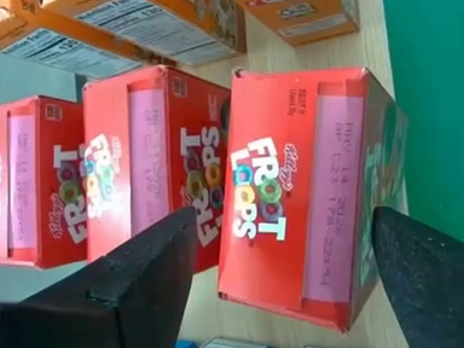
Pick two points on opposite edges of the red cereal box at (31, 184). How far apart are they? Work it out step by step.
Actual size ≈ 6.9 cm
Endpoints: (30, 98), (33, 266)
Size in the image = √((33 - 30)² + (266 - 98)²) = 168 px
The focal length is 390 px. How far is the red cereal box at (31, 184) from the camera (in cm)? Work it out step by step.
Distance = focal length · actual size / size in the image = 390 · 6.9 / 168 = 16.0 cm
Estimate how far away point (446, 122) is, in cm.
33.3
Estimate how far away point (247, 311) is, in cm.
24.7
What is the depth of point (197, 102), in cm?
14.8
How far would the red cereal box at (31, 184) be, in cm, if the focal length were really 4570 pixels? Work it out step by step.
Distance = focal length · actual size / size in the image = 4570 · 6.9 / 168 = 187.7 cm
